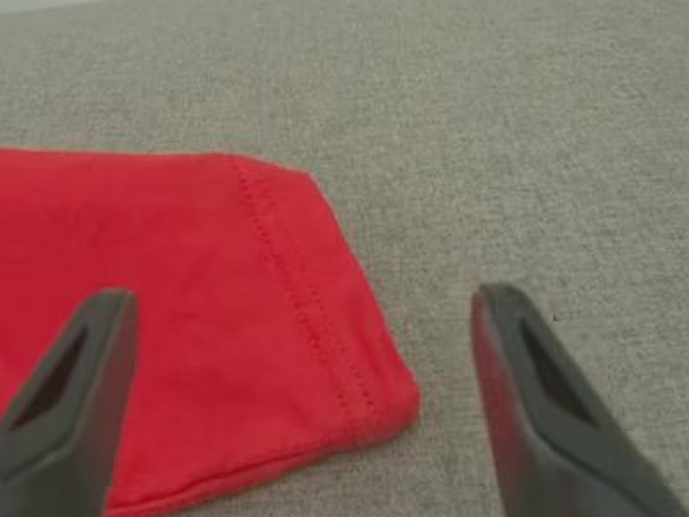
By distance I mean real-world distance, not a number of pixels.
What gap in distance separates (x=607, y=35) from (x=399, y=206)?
0.12m

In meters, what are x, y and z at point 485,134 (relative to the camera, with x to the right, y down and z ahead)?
(0.043, -0.038, 0.257)

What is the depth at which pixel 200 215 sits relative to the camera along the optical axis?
195 mm

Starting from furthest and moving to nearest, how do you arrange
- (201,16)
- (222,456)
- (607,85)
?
(201,16) → (607,85) → (222,456)

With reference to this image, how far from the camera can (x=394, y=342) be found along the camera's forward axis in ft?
0.65

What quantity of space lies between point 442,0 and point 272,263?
19.8 cm

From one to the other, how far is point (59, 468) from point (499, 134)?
0.651 ft

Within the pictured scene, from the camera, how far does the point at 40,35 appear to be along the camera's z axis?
1.172ft

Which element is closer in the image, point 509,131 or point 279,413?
point 279,413

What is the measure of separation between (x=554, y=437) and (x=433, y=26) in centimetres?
26.3

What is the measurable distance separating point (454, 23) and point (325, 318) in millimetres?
182

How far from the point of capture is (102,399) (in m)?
0.09

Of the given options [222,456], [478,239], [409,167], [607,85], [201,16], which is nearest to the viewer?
[222,456]

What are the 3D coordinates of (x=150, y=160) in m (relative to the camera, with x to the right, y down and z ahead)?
(-0.047, -0.024, 0.203)

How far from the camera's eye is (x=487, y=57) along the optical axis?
29.6cm

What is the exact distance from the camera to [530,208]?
228 mm

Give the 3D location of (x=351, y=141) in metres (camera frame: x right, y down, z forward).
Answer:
(0.002, -0.036, 0.259)

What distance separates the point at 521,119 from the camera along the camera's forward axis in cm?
26.2

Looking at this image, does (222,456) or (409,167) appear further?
(409,167)

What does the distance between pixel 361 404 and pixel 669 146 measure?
131mm

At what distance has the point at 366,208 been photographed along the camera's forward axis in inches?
9.18

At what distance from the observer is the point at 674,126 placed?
0.831ft
